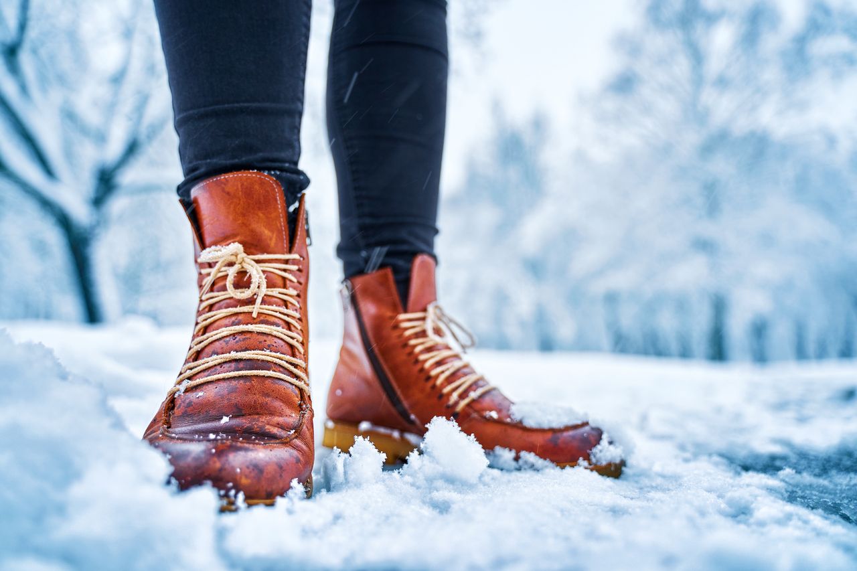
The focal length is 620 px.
<question>Check: the brown leather boot @ (244, 349) nearer than 200 millimetres to camera? (yes/no)</question>
<answer>No</answer>
<question>ok so the boot toe cap @ (238, 464) and the boot sole @ (406, 445), which one is further away from the camera in this shot</question>
<answer>The boot sole</answer>
<question>Compute the depth of the point at (185, 14) in camera coordinates. No need to be exact. Write numbers in words.</question>
<answer>Four hundred fifty-two millimetres</answer>
<question>Ranking the point at (286, 122) and the point at (47, 463) by distance from the camera, which comes out farther?</question>
<answer>The point at (286, 122)</answer>
<question>Along the viewing direction, how far away is the point at (474, 395)? No need to be exact. Write numbers in words.</question>
<answer>Five hundred thirty-six millimetres</answer>
<question>Not the pixel distance, the real one: how far is the boot sole @ (406, 445) from the point at (286, 122)? No need to be exact. Write numbers in words.</question>
<answer>Two hundred ninety-four millimetres</answer>
